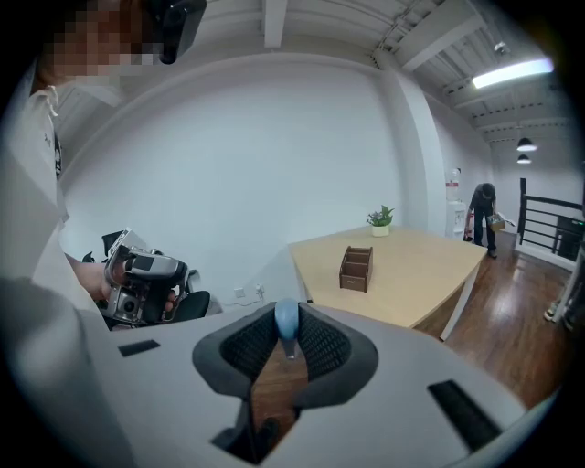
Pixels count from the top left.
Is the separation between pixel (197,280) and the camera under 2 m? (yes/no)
yes
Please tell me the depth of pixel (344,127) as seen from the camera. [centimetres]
105.6 cm
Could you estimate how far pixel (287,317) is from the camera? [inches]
3.7 in
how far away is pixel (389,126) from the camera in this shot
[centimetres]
110.9 cm
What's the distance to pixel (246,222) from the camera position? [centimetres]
109.5 cm
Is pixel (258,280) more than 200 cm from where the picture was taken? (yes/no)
no
